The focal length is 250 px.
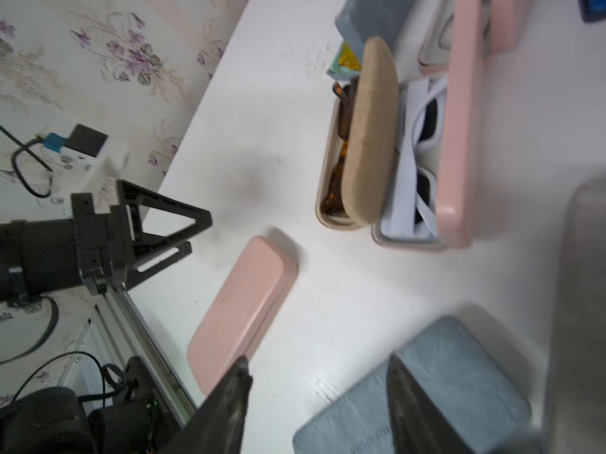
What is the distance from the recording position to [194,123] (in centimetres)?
52.7

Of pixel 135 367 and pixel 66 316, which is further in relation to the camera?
pixel 66 316

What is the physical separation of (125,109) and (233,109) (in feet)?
0.730

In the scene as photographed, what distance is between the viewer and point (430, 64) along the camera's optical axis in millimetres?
262

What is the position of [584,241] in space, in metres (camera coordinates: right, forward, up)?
(0.163, 0.142, -0.008)

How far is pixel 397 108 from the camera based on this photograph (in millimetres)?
233

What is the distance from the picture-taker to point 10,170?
419 millimetres

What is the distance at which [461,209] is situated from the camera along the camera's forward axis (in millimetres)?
143

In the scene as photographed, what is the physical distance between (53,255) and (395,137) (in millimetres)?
306

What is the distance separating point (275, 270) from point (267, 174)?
0.144m

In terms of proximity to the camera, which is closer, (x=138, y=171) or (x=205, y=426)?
(x=205, y=426)

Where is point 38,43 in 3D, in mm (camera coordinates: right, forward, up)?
(-408, 402, 264)

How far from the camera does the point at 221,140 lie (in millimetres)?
449

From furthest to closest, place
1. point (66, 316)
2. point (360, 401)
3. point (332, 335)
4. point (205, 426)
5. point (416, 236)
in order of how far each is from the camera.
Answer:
1. point (66, 316)
2. point (332, 335)
3. point (416, 236)
4. point (360, 401)
5. point (205, 426)

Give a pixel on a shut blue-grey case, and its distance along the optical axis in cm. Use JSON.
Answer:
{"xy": [438, 385], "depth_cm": 16.2}

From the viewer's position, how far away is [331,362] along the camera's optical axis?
0.772 feet

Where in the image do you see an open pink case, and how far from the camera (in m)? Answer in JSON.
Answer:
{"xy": [458, 137], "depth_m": 0.152}

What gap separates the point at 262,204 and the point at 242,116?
0.580 feet

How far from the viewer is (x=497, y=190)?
0.201 m
